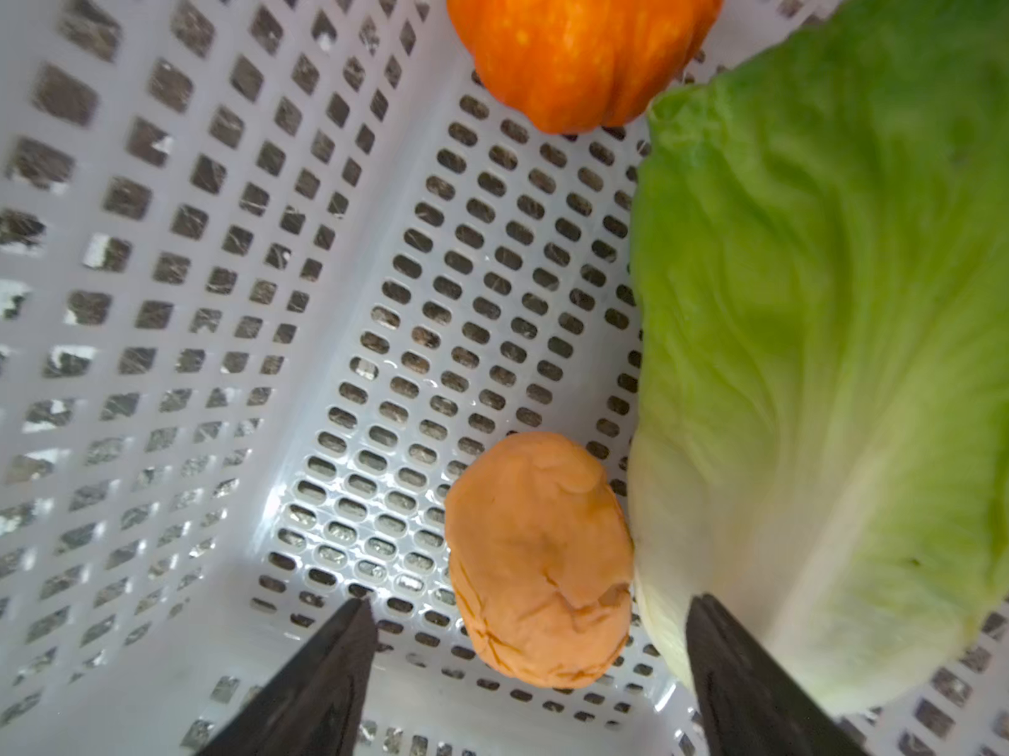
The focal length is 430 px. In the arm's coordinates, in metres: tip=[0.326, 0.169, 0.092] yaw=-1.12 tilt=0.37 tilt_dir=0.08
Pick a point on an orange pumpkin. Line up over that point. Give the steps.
Orange pumpkin: at (576, 61)
Going straight down, the gripper lands at: (511, 558)
Error right in the image ≈ 0.018 m
Error up in the image ≈ 0.124 m
Image right, in the arm's axes = (cos(yaw), sin(yaw)) = (cos(-1.12), sin(-1.12)) = (0.436, -0.900)
Image up, in the arm's axes = (-sin(yaw), cos(yaw)) = (0.900, 0.436)
Move = error right · image right + error up · image up = 0.018 · (0.436, -0.900) + 0.124 · (0.900, 0.436) = (0.119, 0.038) m
Target = tip + move = (0.326, 0.169) + (0.119, 0.038) = (0.445, 0.207) m
Length of the move = √(0.119² + 0.038²) = 0.125 m
Already lined up (within 0.02 m)? 0.125 ≥ 0.02, so no
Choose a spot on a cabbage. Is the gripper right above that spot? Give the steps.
Cabbage: at (886, 203)
Going straight down, the gripper lands at: (511, 558)
Error right in the image ≈ 0.066 m
Error up in the image ≈ 0.081 m
Image right, in the arm's axes = (cos(yaw), sin(yaw)) = (cos(-1.12), sin(-1.12)) = (0.436, -0.900)
Image up, in the arm's axes = (-sin(yaw), cos(yaw)) = (0.900, 0.436)
Move = error right · image right + error up · image up = 0.066 · (0.436, -0.900) + 0.081 · (0.900, 0.436) = (0.102, -0.024) m
Target = tip + move = (0.326, 0.169) + (0.102, -0.024) = (0.428, 0.145) m
Length of the move = √(0.102² + (-0.024)²) = 0.105 m
Lined up (within 0.02 m)? 0.105 ≥ 0.02, so no
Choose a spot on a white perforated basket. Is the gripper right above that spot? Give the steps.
White perforated basket: at (277, 271)
Going straight down, the gripper lands at: (511, 558)
Error right in the image ≈ -0.065 m
Error up in the image ≈ 0.075 m
Image right, in the arm's axes = (cos(yaw), sin(yaw)) = (cos(-1.12), sin(-1.12)) = (0.436, -0.900)
Image up, in the arm's axes = (-sin(yaw), cos(yaw)) = (0.900, 0.436)
Move = error right · image right + error up · image up = -0.065 · (0.436, -0.900) + 0.075 · (0.900, 0.436) = (0.039, 0.091) m
Target = tip + move = (0.326, 0.169) + (0.039, 0.091) = (0.365, 0.260) m
Length of the move = √(0.039² + 0.091²) = 0.099 m
Lined up (within 0.02 m)? 0.099 ≥ 0.02, so no
